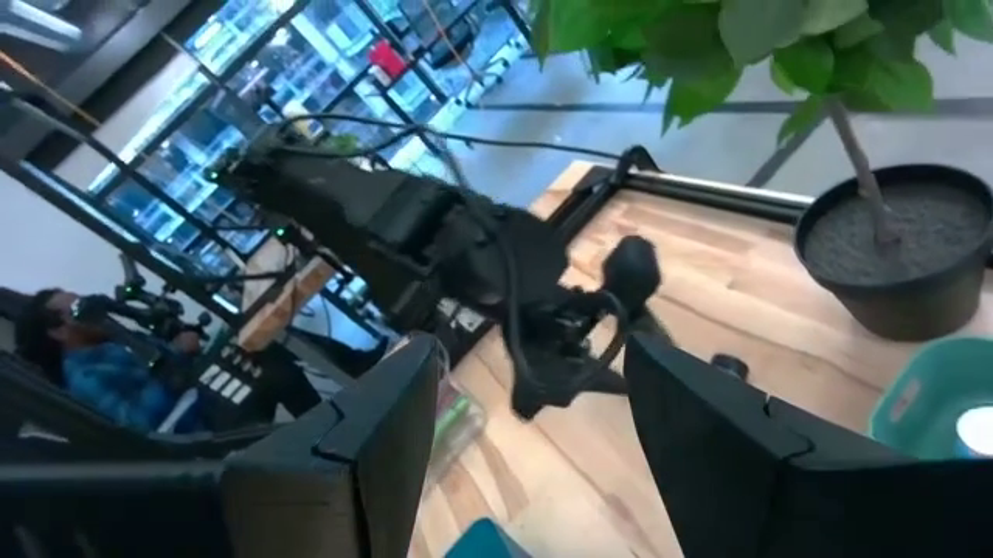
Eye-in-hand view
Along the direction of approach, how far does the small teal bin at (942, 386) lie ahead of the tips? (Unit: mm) 198 mm
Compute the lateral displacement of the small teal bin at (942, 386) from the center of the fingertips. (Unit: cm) Right by 29.6 cm
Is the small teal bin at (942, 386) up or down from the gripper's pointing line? Down
